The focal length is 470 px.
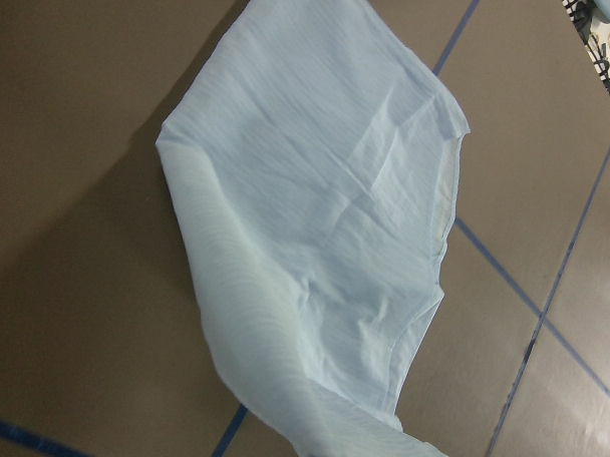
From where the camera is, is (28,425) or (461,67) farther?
(461,67)

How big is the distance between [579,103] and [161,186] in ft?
2.259

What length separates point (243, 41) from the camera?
0.416 meters

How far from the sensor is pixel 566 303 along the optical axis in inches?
29.39

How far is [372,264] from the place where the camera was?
51.2cm

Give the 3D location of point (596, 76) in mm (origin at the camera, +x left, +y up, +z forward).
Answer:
(-487, 254, 779)

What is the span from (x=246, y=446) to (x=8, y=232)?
27.3cm

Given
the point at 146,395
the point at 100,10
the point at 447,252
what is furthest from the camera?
the point at 447,252

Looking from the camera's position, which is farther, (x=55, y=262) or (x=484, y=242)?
(x=484, y=242)

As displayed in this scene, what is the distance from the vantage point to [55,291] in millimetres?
339

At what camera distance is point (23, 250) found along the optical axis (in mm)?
328

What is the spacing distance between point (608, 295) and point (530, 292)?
256 mm

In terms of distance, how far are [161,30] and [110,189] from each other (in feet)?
0.443

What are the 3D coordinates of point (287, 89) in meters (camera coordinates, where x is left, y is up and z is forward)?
(0.017, 0.132, 0.445)

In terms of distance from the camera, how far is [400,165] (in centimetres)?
52.7

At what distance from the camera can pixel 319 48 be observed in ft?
1.518

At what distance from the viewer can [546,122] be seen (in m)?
0.697

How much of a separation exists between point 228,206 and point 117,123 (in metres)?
0.108

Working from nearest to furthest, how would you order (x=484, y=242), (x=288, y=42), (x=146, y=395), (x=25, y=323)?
1. (x=25, y=323)
2. (x=146, y=395)
3. (x=288, y=42)
4. (x=484, y=242)

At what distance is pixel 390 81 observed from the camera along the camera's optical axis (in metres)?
0.517

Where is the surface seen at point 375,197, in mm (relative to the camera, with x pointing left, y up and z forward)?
(-77, 33, 511)

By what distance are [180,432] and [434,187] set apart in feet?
1.243

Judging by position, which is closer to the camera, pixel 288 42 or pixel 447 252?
pixel 288 42
